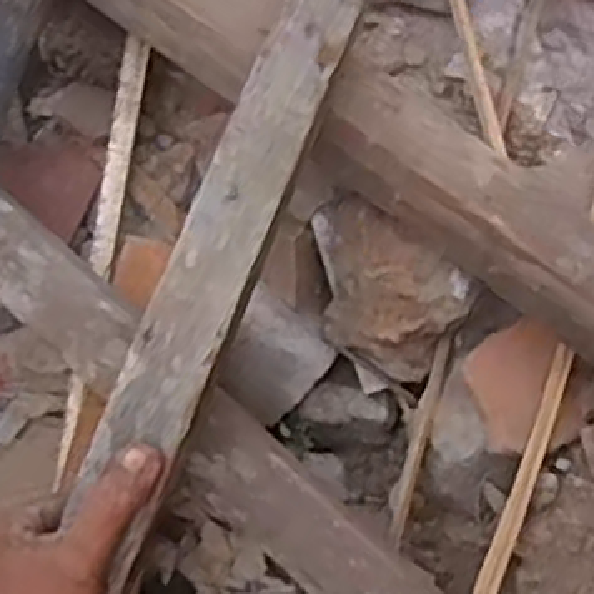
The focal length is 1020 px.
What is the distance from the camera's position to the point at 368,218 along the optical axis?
0.59m

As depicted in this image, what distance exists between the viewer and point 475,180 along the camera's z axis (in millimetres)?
554

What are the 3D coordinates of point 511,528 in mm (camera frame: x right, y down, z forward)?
(123, 130, 593)

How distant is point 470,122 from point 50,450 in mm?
331

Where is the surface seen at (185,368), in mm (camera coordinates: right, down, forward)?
(-51, 32, 485)

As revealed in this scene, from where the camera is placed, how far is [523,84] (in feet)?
2.17

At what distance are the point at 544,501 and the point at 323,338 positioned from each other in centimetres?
16.3

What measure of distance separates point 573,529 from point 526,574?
0.04 m

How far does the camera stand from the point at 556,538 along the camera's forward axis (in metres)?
0.60

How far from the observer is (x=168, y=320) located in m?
0.49

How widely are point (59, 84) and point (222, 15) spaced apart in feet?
0.52

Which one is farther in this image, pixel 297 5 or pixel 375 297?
pixel 375 297

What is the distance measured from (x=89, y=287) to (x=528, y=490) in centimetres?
27.1

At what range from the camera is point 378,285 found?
23.38 inches

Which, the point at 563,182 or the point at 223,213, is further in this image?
the point at 563,182

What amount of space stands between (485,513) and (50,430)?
0.27 m

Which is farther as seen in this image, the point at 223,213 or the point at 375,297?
the point at 375,297

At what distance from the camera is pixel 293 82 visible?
49.1cm

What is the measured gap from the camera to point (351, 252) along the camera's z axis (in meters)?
0.60

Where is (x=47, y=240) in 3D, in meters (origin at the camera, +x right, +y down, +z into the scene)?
(-0.132, -0.031, 0.552)

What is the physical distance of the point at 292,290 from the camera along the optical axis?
2.142 ft
